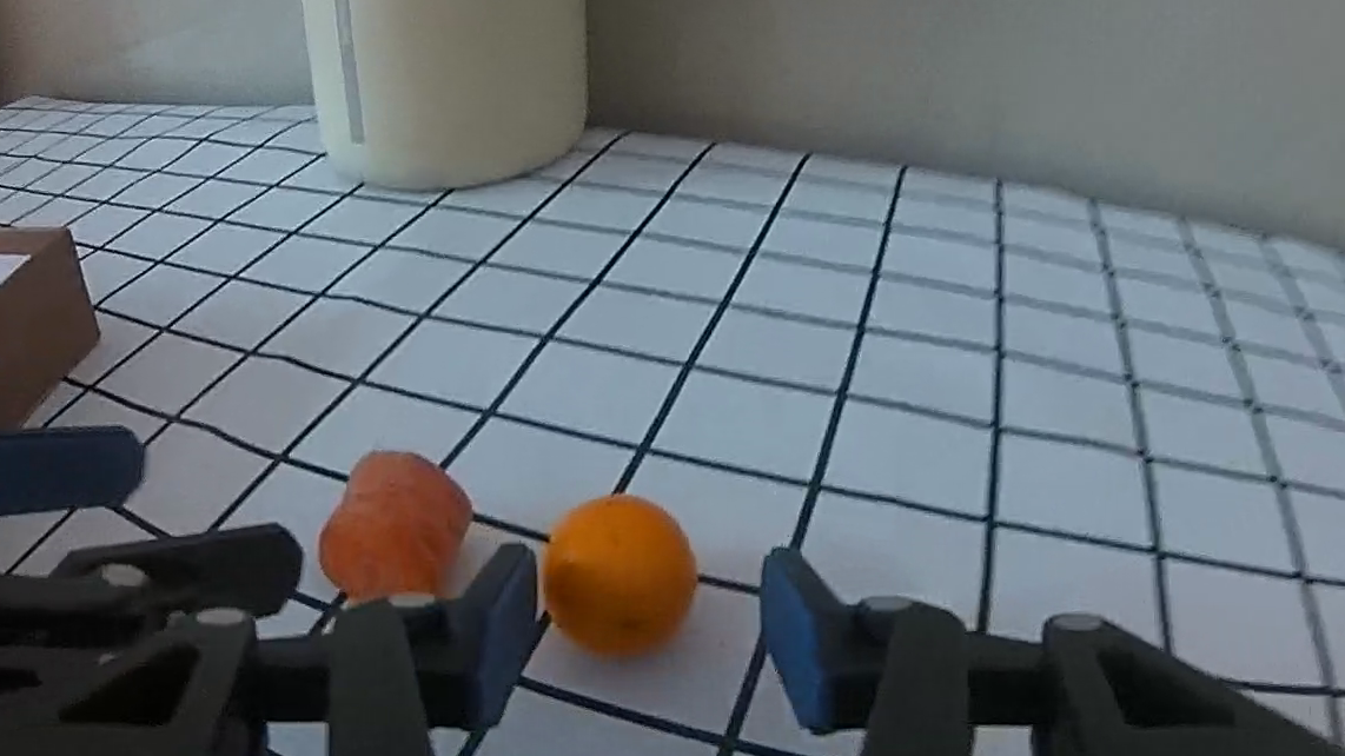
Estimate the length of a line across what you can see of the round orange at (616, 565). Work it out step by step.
Actual size ≈ 3.4 cm
Edges: (604, 497), (633, 659)
Size in pixels = √((633 - 604)² + (659 - 497)²) = 165 px
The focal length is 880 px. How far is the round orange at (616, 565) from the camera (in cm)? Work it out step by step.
Depth = focal length × actual size / size in pixels = 880 × 3.4 / 165 = 18.1 cm
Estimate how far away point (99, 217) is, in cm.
38.1
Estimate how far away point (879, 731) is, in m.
0.07
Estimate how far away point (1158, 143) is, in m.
0.37
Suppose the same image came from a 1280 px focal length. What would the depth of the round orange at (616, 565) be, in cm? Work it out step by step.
Depth = focal length × actual size / size in pixels = 1280 × 3.4 / 165 = 26.4 cm
